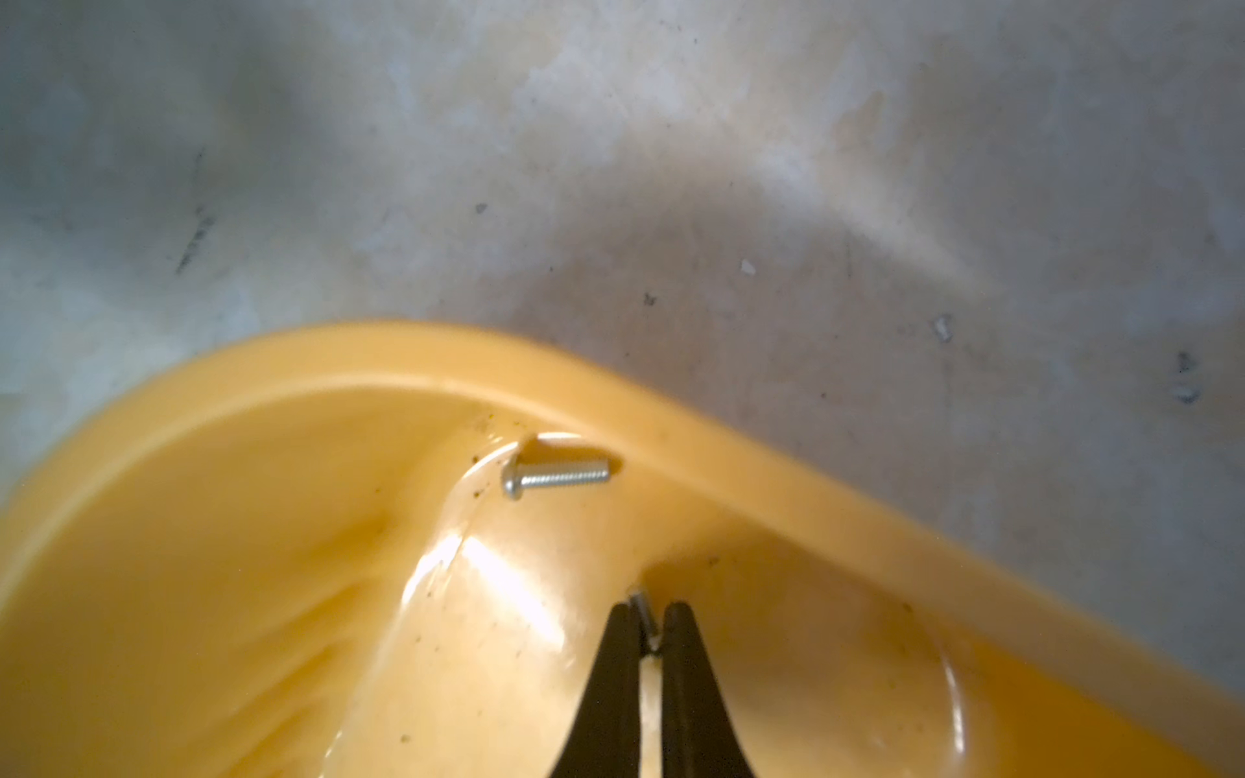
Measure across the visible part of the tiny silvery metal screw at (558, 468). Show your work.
True span ≈ 2.3 cm
Edges: (501, 480), (604, 459)
Span in pixels = √((604 − 501)² + (480 − 459)²) = 105 px
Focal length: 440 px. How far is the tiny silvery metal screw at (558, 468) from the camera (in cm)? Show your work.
Distance from the camera = focal length × true span ÷ span in pixels = 440 × 2.3 ÷ 105 = 9.6 cm
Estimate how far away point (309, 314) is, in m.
0.10
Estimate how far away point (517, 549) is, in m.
0.10
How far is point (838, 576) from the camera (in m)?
0.10
